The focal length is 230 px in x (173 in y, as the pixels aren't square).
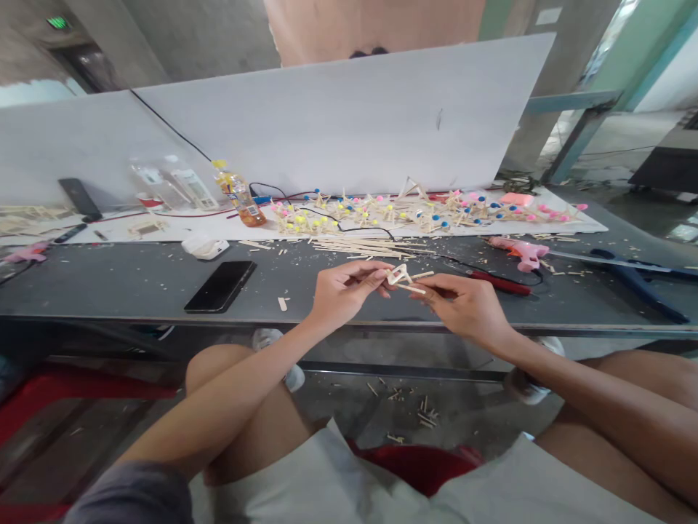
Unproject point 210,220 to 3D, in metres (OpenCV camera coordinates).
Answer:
(-0.453, -0.181, 0.778)

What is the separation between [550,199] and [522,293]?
507mm

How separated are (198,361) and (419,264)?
0.424m

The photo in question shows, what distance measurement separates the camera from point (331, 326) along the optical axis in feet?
0.901

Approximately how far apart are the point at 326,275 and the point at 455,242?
37.9 cm

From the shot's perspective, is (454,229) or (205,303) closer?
(205,303)

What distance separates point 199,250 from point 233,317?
27.7 centimetres

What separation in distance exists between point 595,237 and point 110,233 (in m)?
1.360

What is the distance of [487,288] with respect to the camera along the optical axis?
0.797ft

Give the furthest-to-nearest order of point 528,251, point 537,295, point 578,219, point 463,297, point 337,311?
1. point 578,219
2. point 528,251
3. point 537,295
4. point 337,311
5. point 463,297

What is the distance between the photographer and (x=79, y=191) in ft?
3.159

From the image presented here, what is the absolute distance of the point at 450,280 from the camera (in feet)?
0.840

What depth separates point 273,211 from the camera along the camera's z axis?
2.512 feet

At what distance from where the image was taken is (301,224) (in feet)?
2.023

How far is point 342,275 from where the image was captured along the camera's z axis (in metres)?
0.282

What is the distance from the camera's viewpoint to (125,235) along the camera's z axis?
76.3 cm

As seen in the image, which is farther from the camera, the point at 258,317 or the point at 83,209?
the point at 83,209

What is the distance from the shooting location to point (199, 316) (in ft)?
1.448

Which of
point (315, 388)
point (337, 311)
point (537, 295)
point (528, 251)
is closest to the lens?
point (337, 311)

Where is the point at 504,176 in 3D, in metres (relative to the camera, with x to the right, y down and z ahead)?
(0.540, -0.395, 0.784)

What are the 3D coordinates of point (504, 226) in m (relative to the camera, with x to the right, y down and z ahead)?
(0.381, -0.117, 0.552)

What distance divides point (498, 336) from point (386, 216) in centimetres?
48.7

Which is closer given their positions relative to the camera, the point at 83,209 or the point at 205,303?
the point at 205,303
